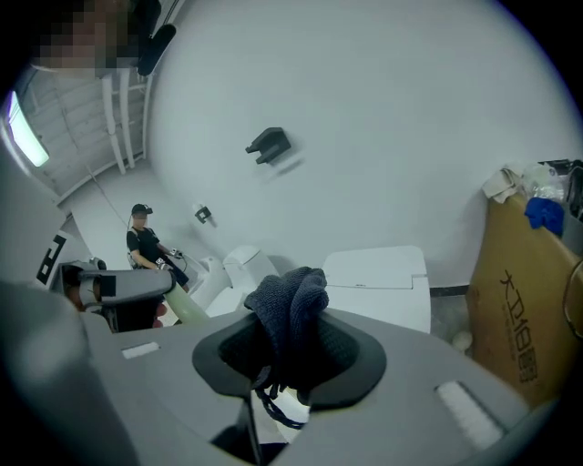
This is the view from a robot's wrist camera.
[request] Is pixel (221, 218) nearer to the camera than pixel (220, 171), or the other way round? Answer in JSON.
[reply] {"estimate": "pixel (220, 171)"}
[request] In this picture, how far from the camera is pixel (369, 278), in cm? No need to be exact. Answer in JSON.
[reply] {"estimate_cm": 43}
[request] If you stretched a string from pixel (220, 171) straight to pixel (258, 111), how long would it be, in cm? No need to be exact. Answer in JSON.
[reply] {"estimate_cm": 52}
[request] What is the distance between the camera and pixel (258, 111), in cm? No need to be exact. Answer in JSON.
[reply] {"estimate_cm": 49}
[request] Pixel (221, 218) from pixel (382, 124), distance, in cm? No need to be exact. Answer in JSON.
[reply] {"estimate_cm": 135}
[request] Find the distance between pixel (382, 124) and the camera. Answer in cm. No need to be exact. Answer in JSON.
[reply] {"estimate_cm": 33}
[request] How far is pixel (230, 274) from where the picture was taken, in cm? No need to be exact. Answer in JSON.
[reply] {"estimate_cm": 100}
